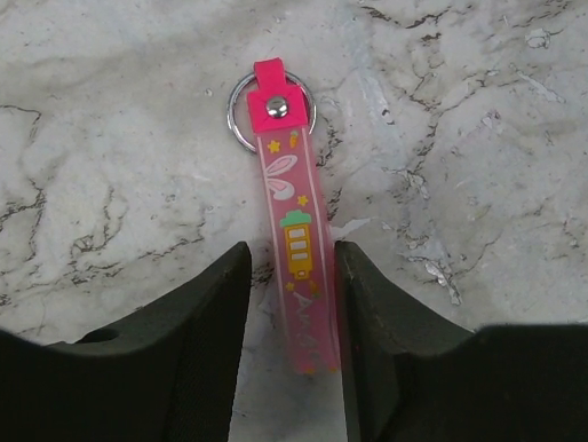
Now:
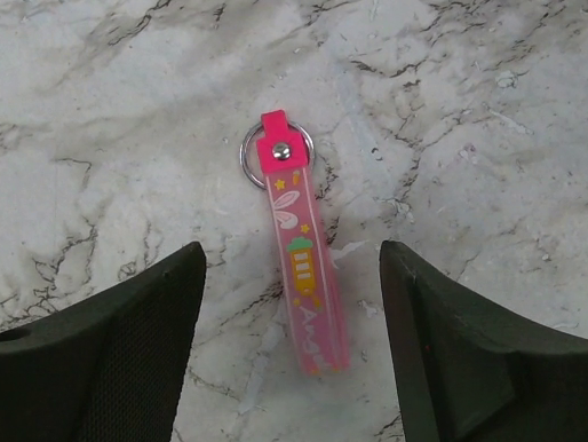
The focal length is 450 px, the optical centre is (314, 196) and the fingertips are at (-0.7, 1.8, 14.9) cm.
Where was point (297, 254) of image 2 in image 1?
[293, 231]
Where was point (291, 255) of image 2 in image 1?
[285, 232]
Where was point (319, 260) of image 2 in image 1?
[319, 238]
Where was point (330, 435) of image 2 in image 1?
out of view
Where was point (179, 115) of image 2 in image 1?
[153, 58]
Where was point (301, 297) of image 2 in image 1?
[295, 281]
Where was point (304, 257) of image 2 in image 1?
[301, 234]
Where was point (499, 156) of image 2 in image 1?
[526, 126]
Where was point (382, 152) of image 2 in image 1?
[394, 115]
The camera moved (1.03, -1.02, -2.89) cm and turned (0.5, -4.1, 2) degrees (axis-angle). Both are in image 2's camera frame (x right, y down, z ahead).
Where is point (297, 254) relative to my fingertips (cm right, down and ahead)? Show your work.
In image 1: (293, 231)
Lens distortion: small
Without the rotation = (293, 231) rotated by (-0.5, 4.1, -2) degrees = (327, 235)
Shift in x = 327 - 297 = 30 px
Pixels from centre = 327 - 314 = 13 px
Depth = (focal length × move right - pixels from centre × move ahead) / shift = (450 × 1.03 - 13 × (-2.89)) / 30 = (463.5 - (-37.57)) / 30 = 501.07 / 30 = 16.7 cm
Right of the camera = (x - centre x) × depth / focal length = (297 - 314) × 16.7 / 450 = -0.6 cm
Down from the camera = (y - centre y) × depth / focal length = (254 - 196) × 16.7 / 450 = 2.2 cm
From the fingertips = (right, down, depth) - fingertips = (-0.6, 2.2, 16.7) - (-0.7, 1.8, 14.9) = (0.1, 0.4, 1.8) cm
Between the fingers? maybe
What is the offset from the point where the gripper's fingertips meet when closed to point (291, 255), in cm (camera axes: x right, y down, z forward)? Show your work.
In image 1: (285, 232)
Lens distortion: small
Without the rotation = (285, 232) rotated by (-0.5, 4.1, -2) degrees = (319, 236)
Shift in x = 319 - 291 = 28 px
Pixels from centre = 319 - 314 = 5 px
Depth = (focal length × move right - pixels from centre × move ahead) / shift = (450 × 1.03 - 5 × (-2.89)) / 28 = (463.5 - (-14.45)) / 28 = 477.95 / 28 = 17.1 cm
Right of the camera = (x - centre x) × depth / focal length = (291 - 314) × 17.1 / 450 = -0.9 cm
Down from the camera = (y - centre y) × depth / focal length = (255 - 196) × 17.1 / 450 = 2.2 cm
From the fingertips = (right, down, depth) - fingertips = (-0.9, 2.2, 17.1) - (-0.7, 1.8, 14.9) = (-0.2, 0.4, 2.2) cm
Between the fingers? no
